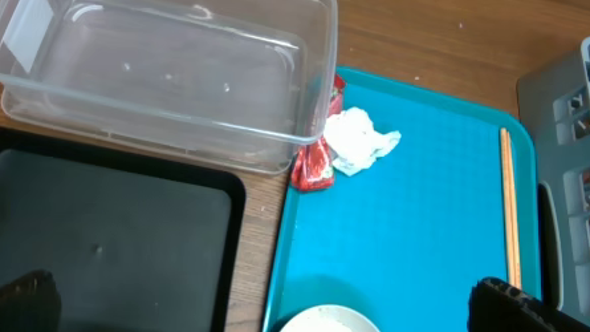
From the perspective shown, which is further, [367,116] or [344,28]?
[344,28]

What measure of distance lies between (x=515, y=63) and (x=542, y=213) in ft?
0.740

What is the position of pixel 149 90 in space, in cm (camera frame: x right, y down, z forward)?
(-16.8, -8.6, 48.1)

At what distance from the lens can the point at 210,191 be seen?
46.3 centimetres

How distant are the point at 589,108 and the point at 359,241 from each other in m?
0.302

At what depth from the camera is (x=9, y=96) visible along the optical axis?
43.0 cm

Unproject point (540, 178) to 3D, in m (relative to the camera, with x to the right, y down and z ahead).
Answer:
(0.303, 0.015, 0.554)

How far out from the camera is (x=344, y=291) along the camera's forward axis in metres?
0.467

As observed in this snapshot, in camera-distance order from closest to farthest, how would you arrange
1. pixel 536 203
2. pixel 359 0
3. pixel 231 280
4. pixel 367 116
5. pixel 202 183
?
pixel 231 280
pixel 202 183
pixel 367 116
pixel 536 203
pixel 359 0

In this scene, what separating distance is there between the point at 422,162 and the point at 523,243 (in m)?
0.150

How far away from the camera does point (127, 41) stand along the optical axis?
49.3 centimetres

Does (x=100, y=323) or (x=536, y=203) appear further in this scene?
(x=536, y=203)

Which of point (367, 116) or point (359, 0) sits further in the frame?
point (359, 0)

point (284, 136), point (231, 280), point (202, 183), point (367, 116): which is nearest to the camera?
point (284, 136)

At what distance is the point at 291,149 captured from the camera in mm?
438

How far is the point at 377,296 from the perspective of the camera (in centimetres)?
47.4

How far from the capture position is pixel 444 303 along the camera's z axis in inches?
19.28

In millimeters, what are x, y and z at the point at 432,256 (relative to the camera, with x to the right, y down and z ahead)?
(155, 102, 504)

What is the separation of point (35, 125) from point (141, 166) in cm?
12.3

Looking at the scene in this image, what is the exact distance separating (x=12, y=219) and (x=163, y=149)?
0.162 m

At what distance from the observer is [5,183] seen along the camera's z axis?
41.4cm

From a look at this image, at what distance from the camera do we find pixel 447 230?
51.9cm

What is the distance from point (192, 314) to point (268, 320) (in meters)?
0.074
